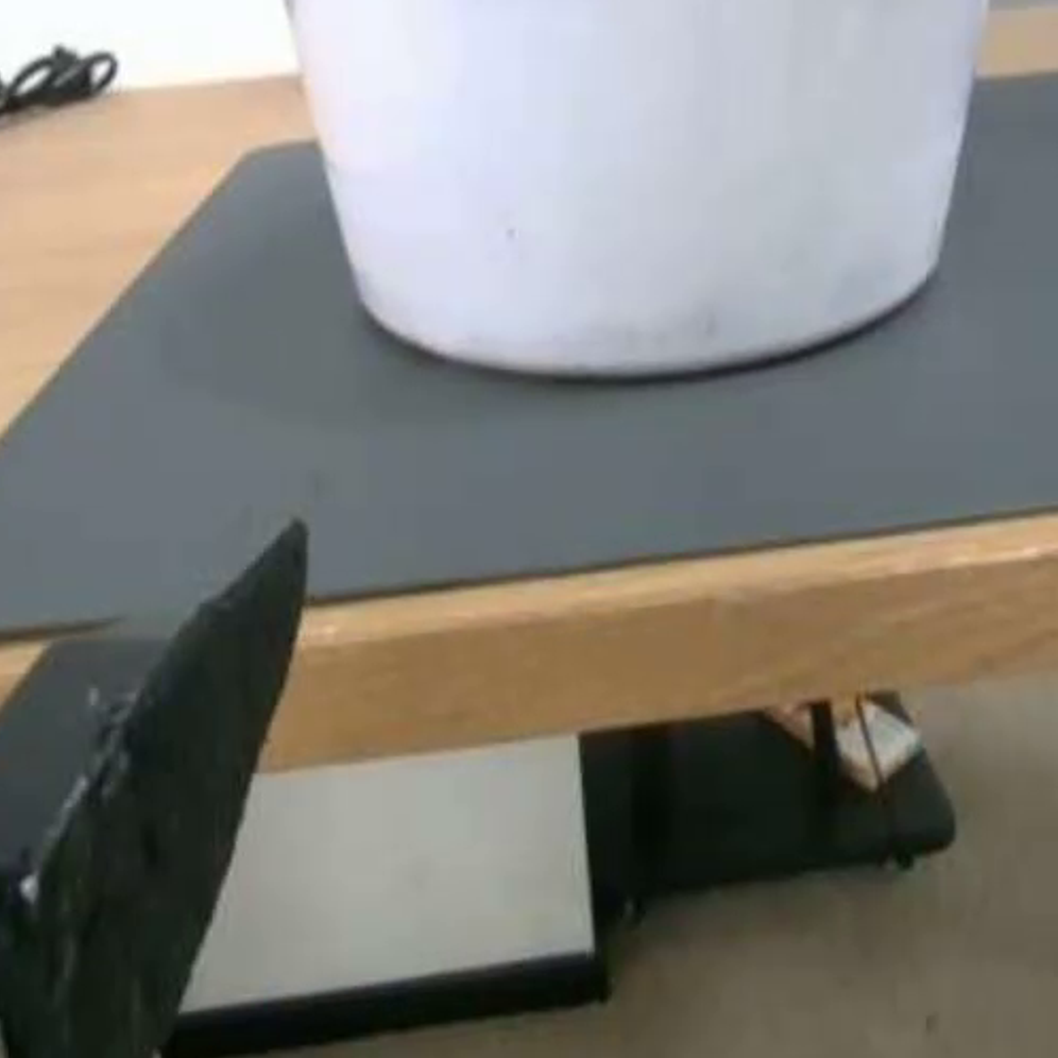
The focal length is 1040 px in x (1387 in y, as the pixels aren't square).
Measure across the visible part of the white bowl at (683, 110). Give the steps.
Real span: about 17.7 cm
Opposite edges: (321, 141), (969, 86)
Apparent span = sqrt((969 - 321)^2 + (141 - 86)^2) = 650 px
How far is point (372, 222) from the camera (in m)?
0.28
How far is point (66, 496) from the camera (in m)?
0.26
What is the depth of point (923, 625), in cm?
22.7
